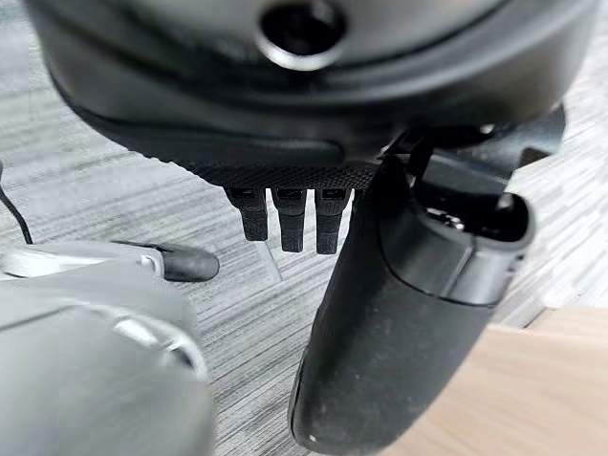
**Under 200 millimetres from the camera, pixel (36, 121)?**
no

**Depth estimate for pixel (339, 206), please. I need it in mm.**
134

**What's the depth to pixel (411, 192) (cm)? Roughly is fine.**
6

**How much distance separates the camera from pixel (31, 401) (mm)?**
148

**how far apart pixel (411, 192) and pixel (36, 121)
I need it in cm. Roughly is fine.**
65

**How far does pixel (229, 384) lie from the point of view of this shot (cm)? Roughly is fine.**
58

